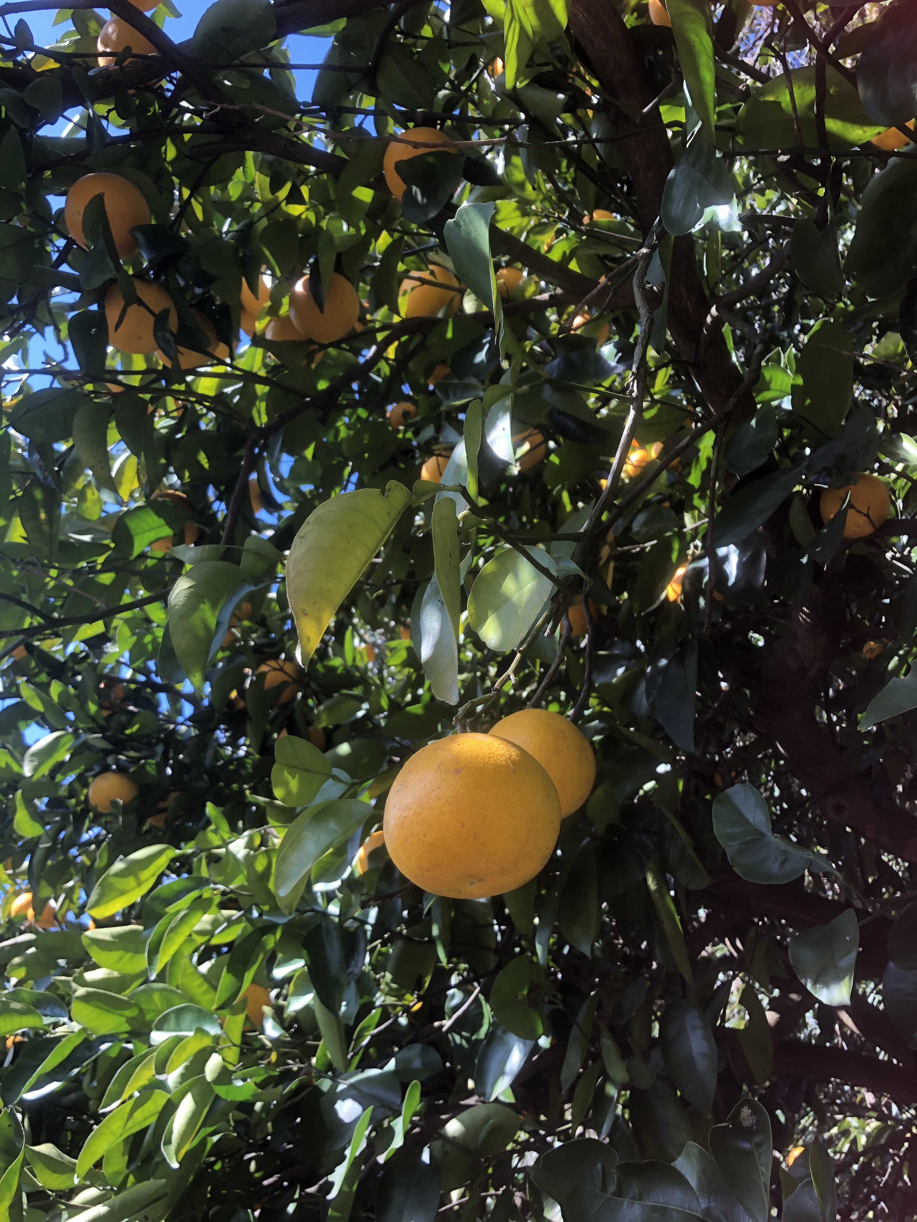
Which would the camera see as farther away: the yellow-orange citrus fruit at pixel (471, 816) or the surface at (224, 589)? Ranking the yellow-orange citrus fruit at pixel (471, 816) and the surface at (224, 589) by depth, the farther comes out as the surface at (224, 589).
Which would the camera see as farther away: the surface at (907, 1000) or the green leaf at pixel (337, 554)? Ranking the surface at (907, 1000) and the green leaf at pixel (337, 554) by depth, the farther comes out as the surface at (907, 1000).
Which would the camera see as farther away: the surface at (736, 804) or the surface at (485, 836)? Ranking the surface at (736, 804) and the surface at (485, 836) by depth, the farther comes out as the surface at (736, 804).
